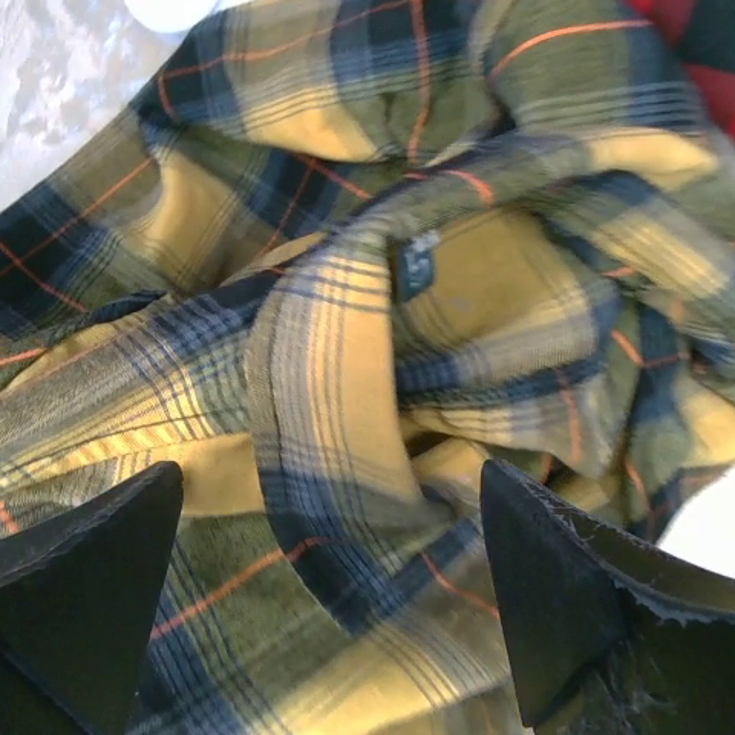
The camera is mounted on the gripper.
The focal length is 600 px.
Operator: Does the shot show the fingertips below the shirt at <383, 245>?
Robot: Yes
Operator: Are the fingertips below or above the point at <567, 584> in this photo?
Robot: Above
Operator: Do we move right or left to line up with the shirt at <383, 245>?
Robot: Right
